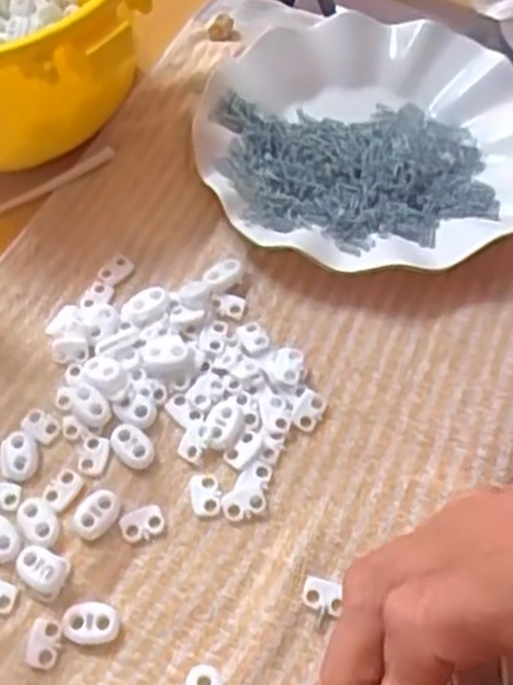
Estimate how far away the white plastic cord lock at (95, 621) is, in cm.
33.0
